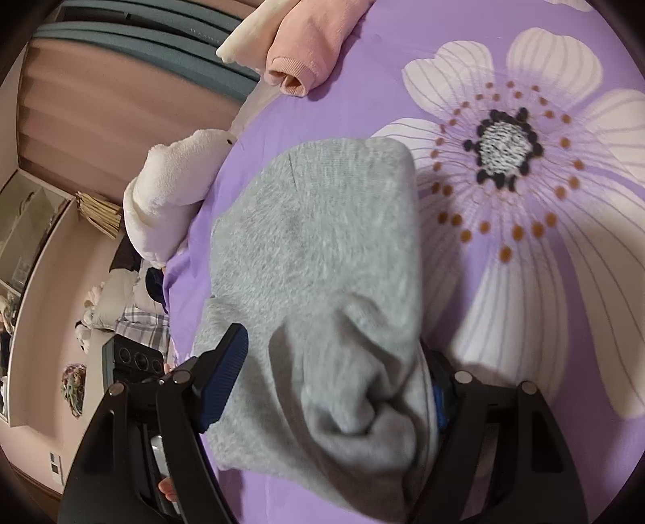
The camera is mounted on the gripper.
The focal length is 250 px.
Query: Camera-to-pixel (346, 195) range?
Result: I'd estimate 4.3 inches.
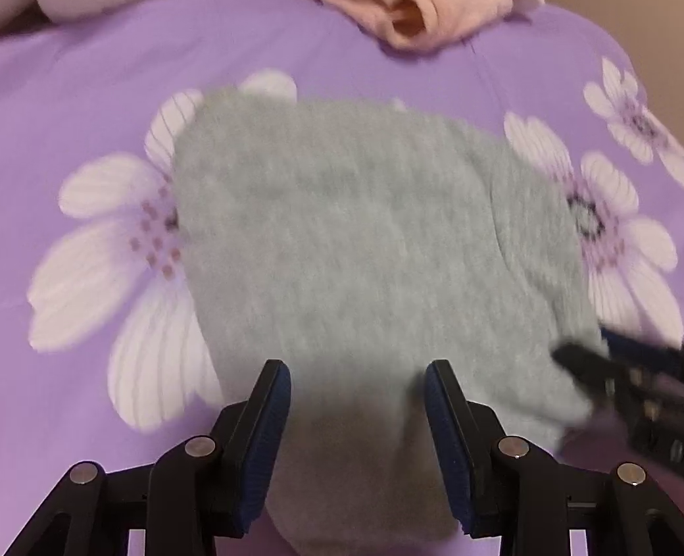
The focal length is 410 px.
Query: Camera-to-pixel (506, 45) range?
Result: I'd estimate 15.4 inches.
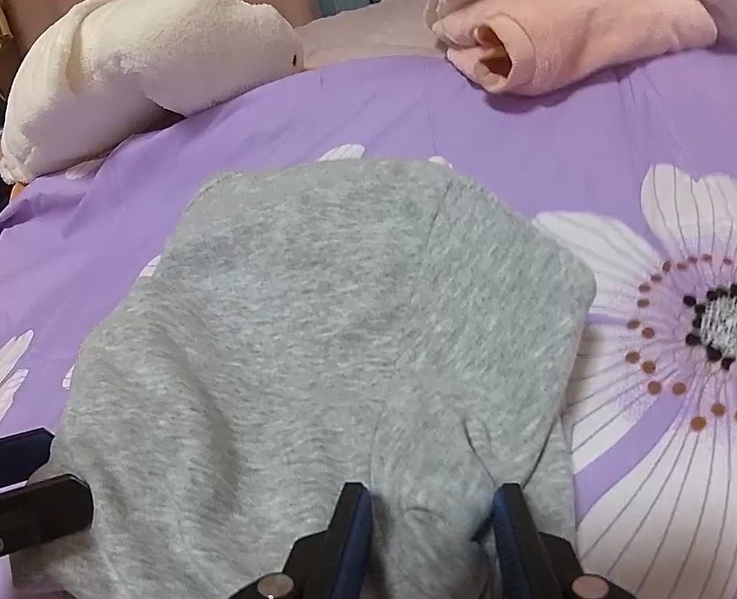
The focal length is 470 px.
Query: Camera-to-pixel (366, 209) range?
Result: I'd estimate 7.4 inches.
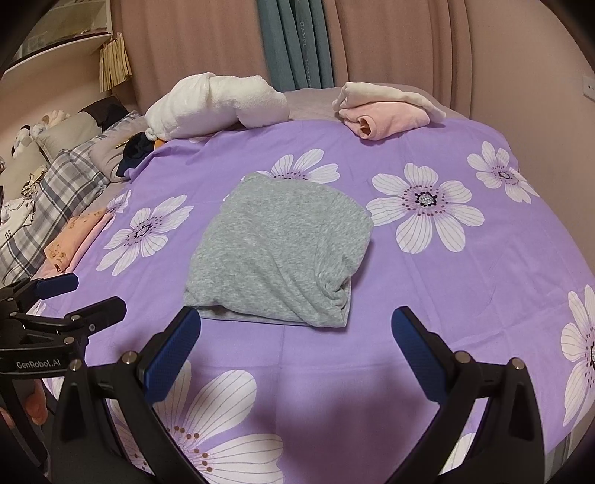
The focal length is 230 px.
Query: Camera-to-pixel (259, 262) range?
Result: I'd estimate 9.4 inches.
